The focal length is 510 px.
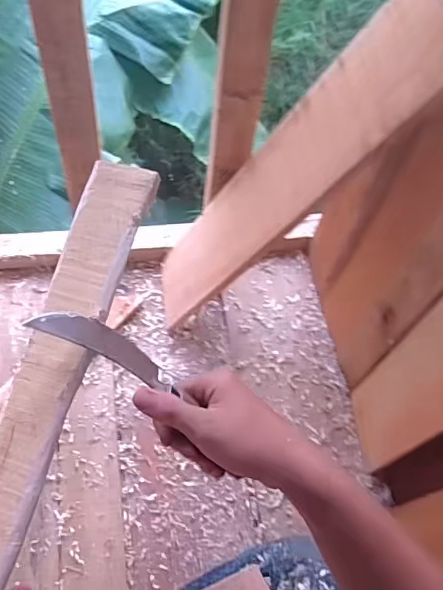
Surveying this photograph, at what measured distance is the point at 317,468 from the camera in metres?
0.327

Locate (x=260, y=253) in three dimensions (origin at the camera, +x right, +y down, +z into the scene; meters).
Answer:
(0.043, -0.046, 0.653)

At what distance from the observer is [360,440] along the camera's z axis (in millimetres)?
723

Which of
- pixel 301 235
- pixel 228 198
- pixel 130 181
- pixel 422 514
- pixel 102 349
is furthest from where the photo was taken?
pixel 301 235

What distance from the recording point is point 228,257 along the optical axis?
0.697m

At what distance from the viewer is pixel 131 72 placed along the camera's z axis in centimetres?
161.9

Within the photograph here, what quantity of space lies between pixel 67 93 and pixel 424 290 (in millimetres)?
445

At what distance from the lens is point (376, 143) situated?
532 mm

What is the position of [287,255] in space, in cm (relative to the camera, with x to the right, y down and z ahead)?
(10.4, -5.9, 89.4)

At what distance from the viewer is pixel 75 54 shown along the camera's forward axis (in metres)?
0.564

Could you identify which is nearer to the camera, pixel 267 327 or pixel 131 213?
pixel 131 213

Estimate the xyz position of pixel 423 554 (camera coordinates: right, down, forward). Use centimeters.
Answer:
(12.2, 16.1, 31.7)

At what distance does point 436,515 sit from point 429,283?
9.23 inches

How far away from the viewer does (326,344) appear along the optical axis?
813 millimetres

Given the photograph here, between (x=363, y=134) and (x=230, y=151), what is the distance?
0.211 metres

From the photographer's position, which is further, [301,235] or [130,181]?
[301,235]

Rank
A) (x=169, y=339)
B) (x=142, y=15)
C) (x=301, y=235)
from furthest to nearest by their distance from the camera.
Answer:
(x=142, y=15), (x=301, y=235), (x=169, y=339)

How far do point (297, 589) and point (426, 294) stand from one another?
1.064 ft

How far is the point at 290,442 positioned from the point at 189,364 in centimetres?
44.5

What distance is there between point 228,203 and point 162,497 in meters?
0.410

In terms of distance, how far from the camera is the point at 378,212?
65.7 centimetres

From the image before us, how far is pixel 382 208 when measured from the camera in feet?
2.118

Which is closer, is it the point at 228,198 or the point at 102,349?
the point at 102,349
